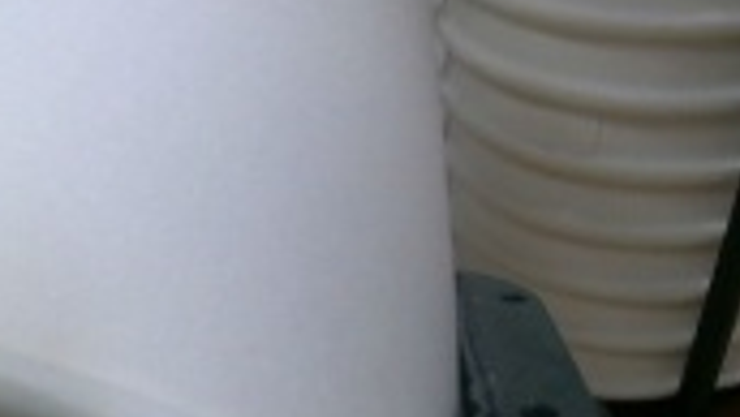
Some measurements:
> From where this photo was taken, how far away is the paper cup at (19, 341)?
4.6 cm
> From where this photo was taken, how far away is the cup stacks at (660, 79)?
16.1 cm
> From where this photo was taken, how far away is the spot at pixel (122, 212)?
5.5 cm
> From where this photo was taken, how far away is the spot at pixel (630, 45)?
15.9 cm
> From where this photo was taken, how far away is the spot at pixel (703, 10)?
15.3 cm
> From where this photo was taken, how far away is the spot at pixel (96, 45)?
6.7 cm
